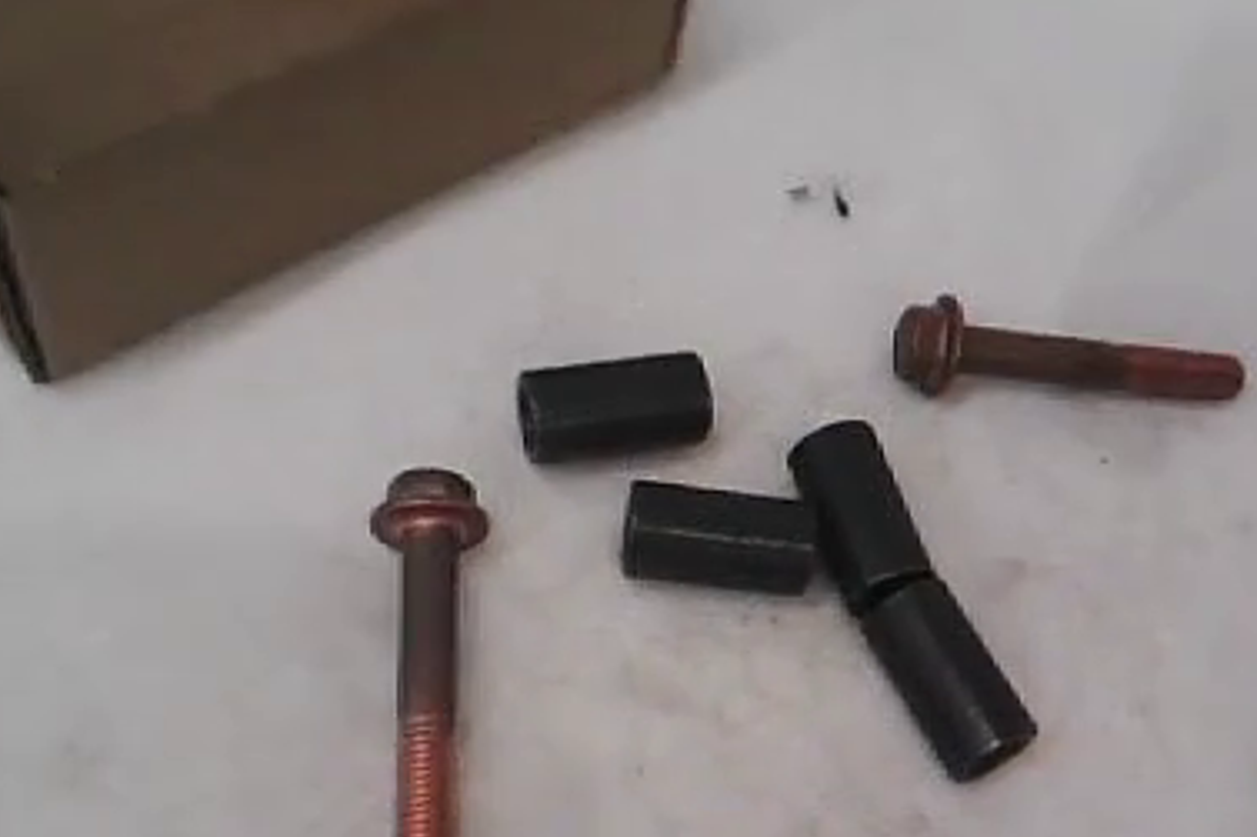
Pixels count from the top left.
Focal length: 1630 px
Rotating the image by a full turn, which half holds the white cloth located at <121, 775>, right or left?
left

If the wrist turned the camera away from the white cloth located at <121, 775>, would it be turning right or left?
right

